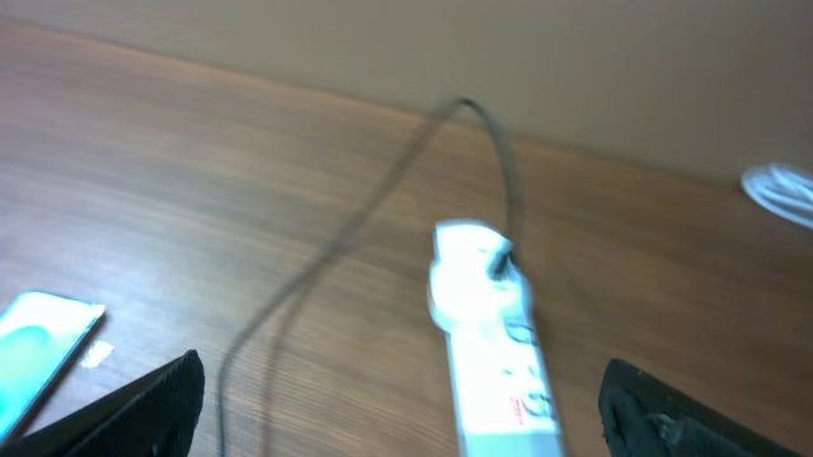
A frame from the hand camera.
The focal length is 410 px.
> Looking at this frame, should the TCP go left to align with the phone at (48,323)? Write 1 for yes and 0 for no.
1
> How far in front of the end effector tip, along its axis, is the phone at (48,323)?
18.1 centimeters
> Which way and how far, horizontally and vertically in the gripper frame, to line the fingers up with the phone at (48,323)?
left: 27.3 centimeters and down: 12.6 centimeters
